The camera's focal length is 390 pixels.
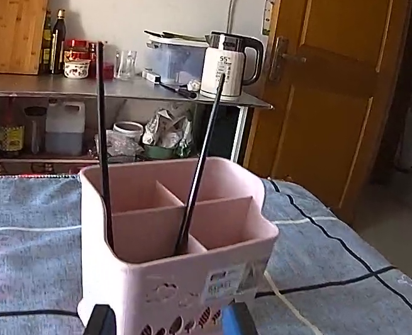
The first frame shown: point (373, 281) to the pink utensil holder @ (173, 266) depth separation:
20.6 centimetres
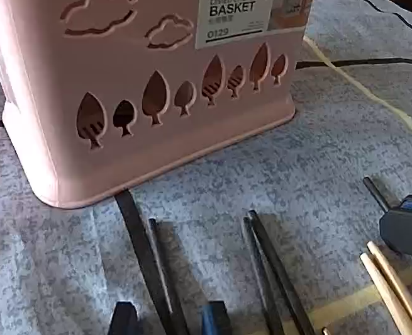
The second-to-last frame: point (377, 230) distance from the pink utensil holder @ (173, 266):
242.3 centimetres
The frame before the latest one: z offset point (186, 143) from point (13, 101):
32.9 centimetres
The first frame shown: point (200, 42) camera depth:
145.6 centimetres
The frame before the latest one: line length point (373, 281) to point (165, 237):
31.5 centimetres
